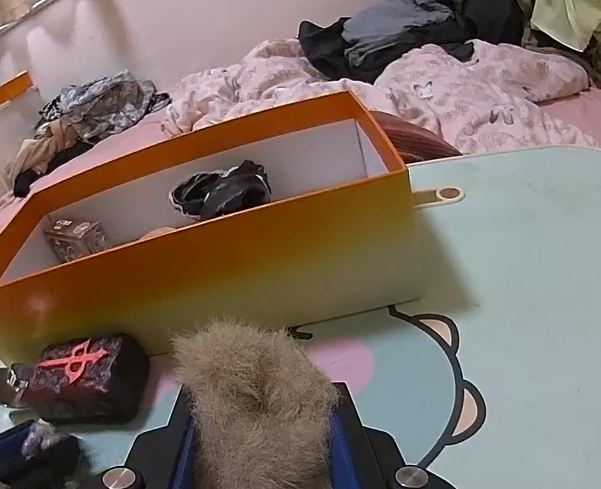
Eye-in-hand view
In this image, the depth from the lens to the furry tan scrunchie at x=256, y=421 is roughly 0.09 m.
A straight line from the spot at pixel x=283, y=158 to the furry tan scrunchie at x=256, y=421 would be 0.21 m long.
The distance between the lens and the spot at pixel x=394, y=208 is 0.17 m.
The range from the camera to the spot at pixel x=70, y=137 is 1.30 m.
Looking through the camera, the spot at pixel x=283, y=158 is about 0.28 m away.
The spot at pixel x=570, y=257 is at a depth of 0.19 m.
